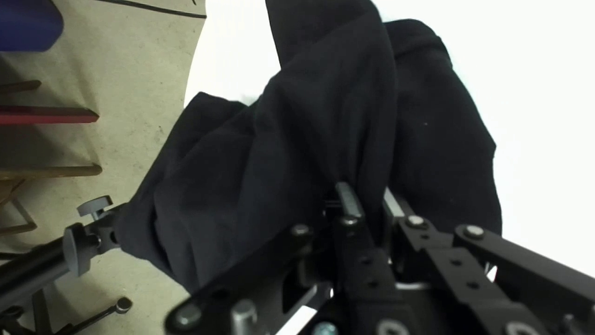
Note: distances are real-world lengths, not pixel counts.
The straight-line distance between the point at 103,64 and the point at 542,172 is 1525 mm.
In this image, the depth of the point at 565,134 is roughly 391 mm.
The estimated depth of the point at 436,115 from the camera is 198 mm.
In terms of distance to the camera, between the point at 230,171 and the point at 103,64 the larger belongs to the point at 103,64.
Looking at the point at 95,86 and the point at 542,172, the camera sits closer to the point at 542,172.
